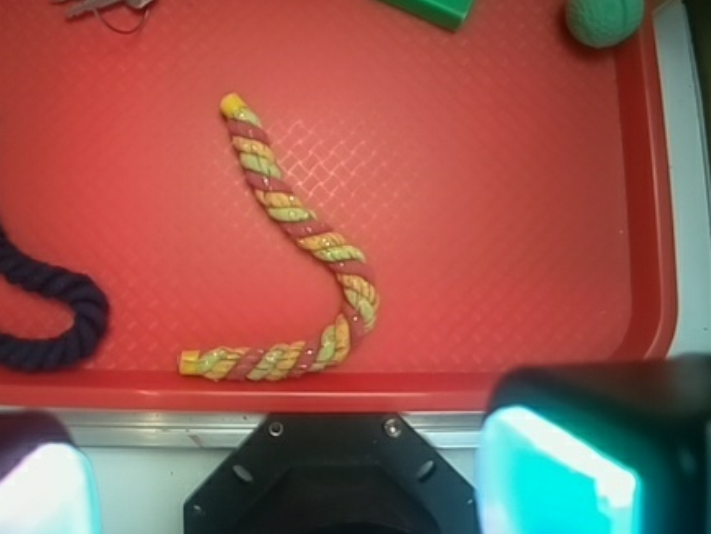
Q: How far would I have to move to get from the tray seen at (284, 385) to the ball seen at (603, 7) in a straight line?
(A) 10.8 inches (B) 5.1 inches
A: (A) 10.8 inches
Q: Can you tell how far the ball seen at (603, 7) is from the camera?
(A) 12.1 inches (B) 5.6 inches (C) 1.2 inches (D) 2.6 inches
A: (A) 12.1 inches
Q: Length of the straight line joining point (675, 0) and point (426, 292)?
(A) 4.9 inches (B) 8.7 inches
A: (B) 8.7 inches
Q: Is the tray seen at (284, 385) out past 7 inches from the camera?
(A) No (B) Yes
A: (B) Yes
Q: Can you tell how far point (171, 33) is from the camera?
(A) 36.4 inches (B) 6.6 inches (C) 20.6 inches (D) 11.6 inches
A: (D) 11.6 inches
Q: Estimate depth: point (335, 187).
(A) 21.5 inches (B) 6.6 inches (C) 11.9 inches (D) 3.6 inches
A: (C) 11.9 inches
